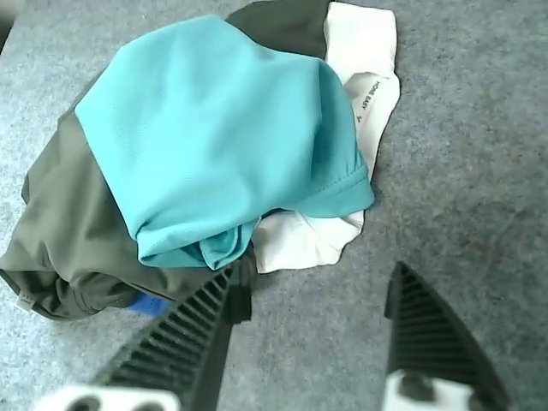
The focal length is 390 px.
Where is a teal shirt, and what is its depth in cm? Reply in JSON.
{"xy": [214, 130], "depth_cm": 21.4}
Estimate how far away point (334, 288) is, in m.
0.268
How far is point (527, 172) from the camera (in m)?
0.258
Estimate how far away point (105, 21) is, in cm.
43.3
